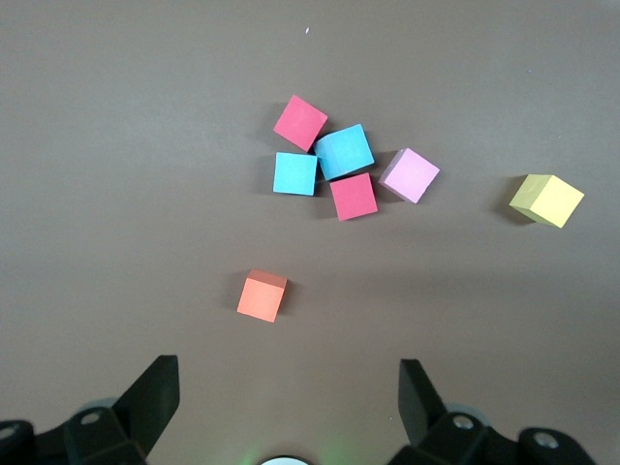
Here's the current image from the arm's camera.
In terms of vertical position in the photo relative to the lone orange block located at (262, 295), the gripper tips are further down.
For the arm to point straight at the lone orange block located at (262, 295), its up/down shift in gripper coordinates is 7 centimeters down.
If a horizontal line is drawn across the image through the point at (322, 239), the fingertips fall below it.
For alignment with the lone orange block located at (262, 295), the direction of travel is left.
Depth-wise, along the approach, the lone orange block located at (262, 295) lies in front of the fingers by 43 centimeters.
